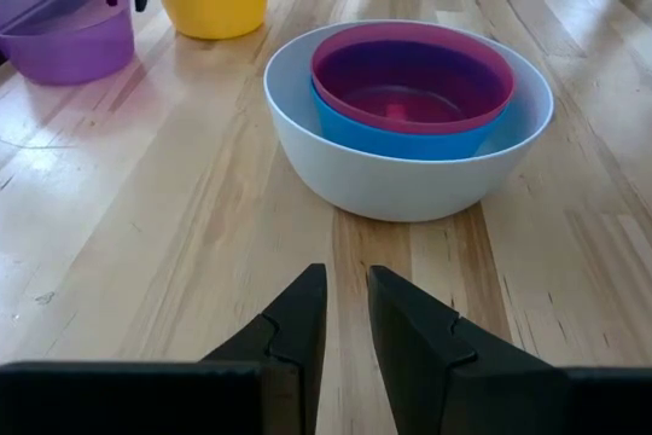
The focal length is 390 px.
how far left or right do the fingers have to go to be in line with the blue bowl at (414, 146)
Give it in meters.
0.039 metres to the right
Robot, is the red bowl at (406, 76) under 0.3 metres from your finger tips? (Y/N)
Y
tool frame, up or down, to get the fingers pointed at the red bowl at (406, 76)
up
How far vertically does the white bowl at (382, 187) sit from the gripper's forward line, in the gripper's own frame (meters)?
0.006 metres up
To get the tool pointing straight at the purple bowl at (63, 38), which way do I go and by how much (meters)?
0.208 metres to the left and 0.087 metres up
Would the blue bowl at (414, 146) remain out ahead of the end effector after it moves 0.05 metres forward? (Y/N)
Y
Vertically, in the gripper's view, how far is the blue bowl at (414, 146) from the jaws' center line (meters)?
0.024 metres up
